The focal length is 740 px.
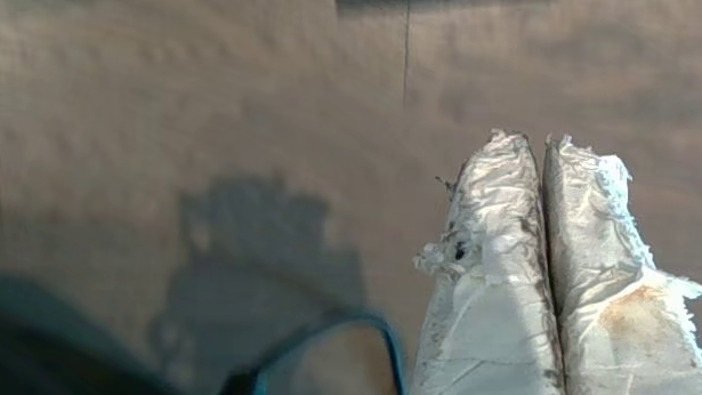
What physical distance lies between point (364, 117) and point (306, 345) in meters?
0.198

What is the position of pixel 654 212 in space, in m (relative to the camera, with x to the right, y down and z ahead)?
(0.256, 0.013, 0.592)

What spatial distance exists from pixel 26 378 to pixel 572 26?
17.07 inches

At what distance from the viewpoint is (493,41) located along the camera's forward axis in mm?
562

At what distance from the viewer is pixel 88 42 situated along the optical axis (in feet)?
1.873

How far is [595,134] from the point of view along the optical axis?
0.576m

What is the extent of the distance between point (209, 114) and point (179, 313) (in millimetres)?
164

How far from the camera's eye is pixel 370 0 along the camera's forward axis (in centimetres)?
55.7

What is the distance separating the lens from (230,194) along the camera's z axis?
0.597 m

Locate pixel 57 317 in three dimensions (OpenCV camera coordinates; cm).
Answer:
(-22.8, 9.6, 62.5)

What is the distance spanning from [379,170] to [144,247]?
19.3 cm

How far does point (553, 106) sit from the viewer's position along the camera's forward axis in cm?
57.3

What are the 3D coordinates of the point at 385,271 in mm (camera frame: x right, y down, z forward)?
(30, 61, 611)

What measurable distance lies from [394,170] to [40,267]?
283 mm

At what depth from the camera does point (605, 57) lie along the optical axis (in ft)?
1.846

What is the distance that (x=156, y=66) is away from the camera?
57.4 centimetres

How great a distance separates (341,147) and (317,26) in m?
0.093

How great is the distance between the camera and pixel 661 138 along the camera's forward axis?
578 millimetres
